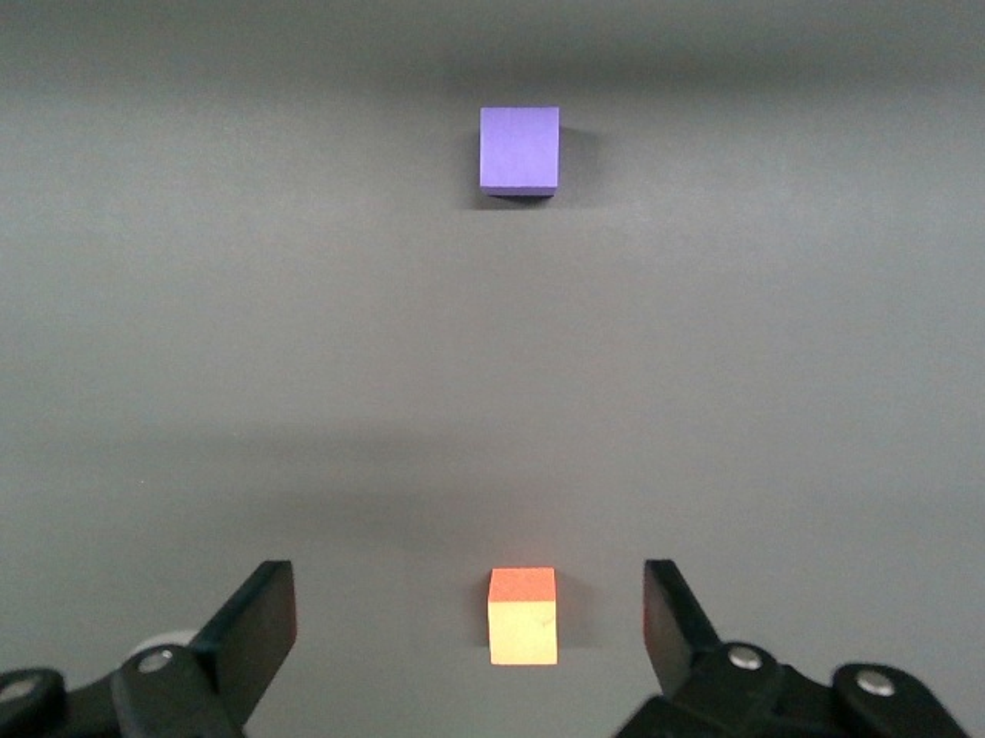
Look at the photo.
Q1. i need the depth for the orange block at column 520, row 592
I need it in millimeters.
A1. about 543 millimeters

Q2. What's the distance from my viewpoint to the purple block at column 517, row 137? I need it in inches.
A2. about 18.2 inches

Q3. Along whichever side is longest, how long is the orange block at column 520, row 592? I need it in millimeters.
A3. about 85 millimeters

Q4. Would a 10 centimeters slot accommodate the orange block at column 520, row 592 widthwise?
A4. yes

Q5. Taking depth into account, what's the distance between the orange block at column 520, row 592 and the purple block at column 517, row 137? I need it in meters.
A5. about 0.393 meters

